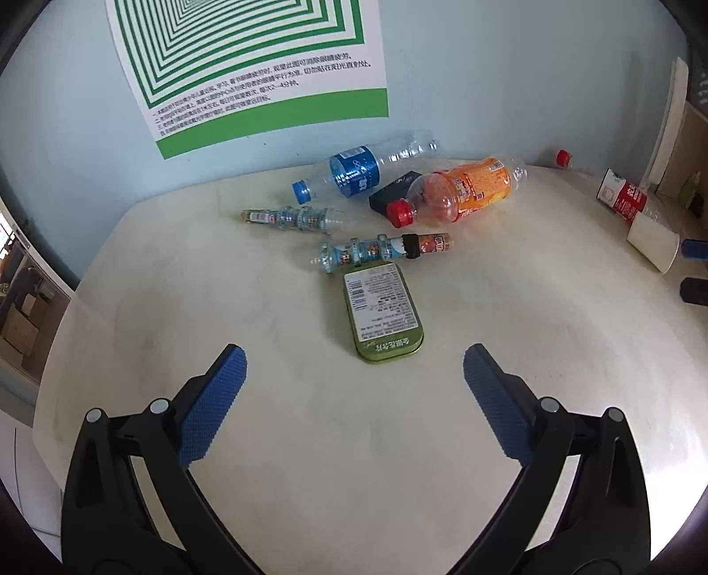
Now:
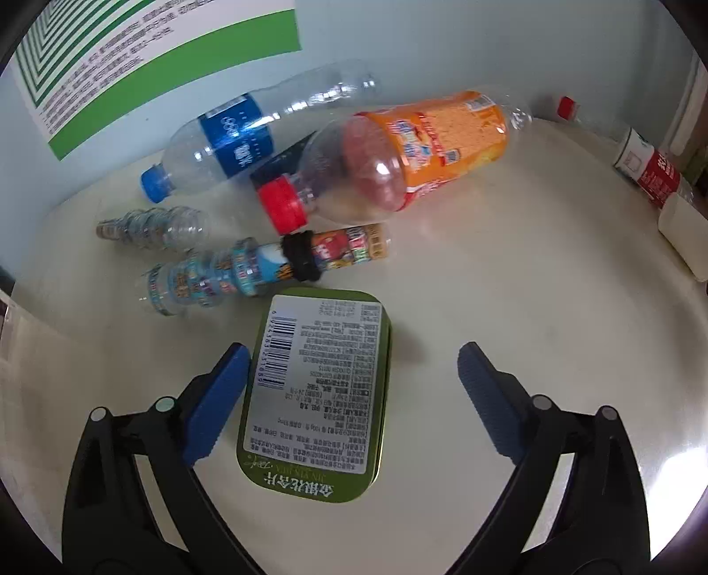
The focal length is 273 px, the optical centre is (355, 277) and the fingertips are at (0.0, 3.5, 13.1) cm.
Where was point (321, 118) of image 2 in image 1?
[406, 166]
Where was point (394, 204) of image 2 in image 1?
[451, 219]
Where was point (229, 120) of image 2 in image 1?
[357, 162]
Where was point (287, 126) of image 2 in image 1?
[388, 169]
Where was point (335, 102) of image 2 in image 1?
[415, 158]
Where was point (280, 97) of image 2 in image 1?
[384, 151]
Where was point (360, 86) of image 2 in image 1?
[428, 149]
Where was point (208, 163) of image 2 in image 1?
[342, 185]
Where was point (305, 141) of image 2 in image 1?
[402, 181]
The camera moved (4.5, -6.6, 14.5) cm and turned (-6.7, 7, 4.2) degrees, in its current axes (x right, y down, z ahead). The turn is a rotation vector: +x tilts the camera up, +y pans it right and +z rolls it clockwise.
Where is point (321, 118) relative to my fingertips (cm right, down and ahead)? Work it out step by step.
Same point in image 1: (406, 166)
Lens distortion: too large to triangulate
Depth by eye ≈ 21.4 cm
Right of the camera ≈ -3.1 cm
Down from the camera ≈ -14.2 cm
Offset = (right, down, depth) − fingertips = (-3.1, -14.2, 21.4) − (0.0, 3.5, 13.1) = (-3.1, -17.7, 8.3) cm
Between the fingers? no
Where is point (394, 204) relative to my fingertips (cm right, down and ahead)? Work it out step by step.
Same point in image 1: (451, 219)
Lens distortion: too large to triangulate
Depth by eye ≈ 13.8 cm
Right of the camera ≈ 2.1 cm
Down from the camera ≈ -3.8 cm
Offset = (right, down, depth) − fingertips = (2.1, -3.8, 13.8) − (0.0, 3.5, 13.1) = (2.1, -7.3, 0.7) cm
Between the fingers? no
